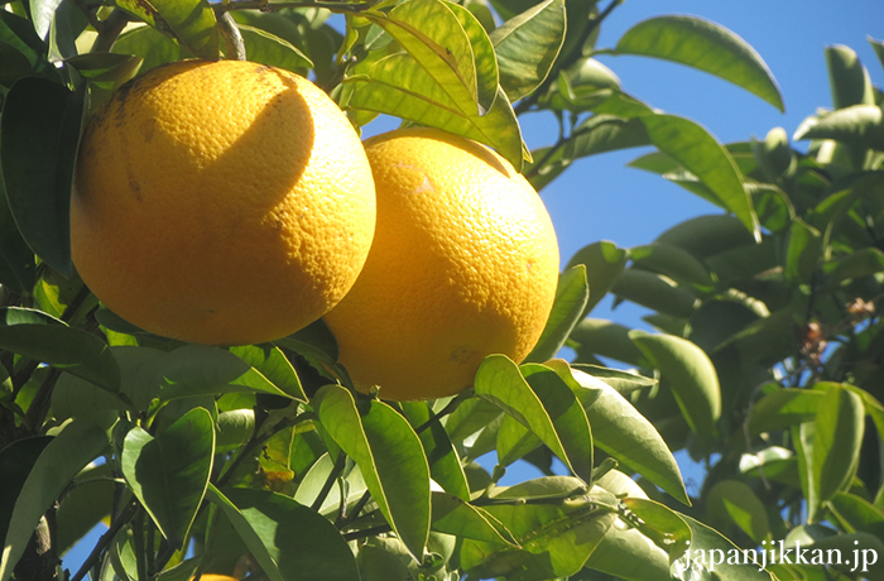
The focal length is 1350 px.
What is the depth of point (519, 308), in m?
0.516
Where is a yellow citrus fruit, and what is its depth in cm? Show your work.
Pixel: (220, 202)
Edges: (73, 200), (374, 205)
Size in pixels = sqrt((374 - 73)^2 + (205 - 200)^2) = 301 px
Real size: about 10.2 cm
Distance from the camera = focal length * real size / size in pixels = 1350 * 10.2 / 301 = 45.7 cm
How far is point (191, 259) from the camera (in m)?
0.450
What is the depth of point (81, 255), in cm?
47.3
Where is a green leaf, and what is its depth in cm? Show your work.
Pixel: (432, 104)
Edges: (351, 71), (522, 142)
Size in pixels = sqrt((522 - 351)^2 + (142 - 71)^2) = 185 px
Real size: about 7.4 cm
Distance from the camera = focal length * real size / size in pixels = 1350 * 7.4 / 185 = 54.0 cm
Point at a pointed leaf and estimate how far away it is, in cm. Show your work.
Pixel: (383, 460)
Edges: (335, 385), (426, 542)
Size in pixels = sqrt((426 - 335)^2 + (542 - 385)^2) = 181 px
Real size: about 6.5 cm
Distance from the camera = focal length * real size / size in pixels = 1350 * 6.5 / 181 = 48.5 cm
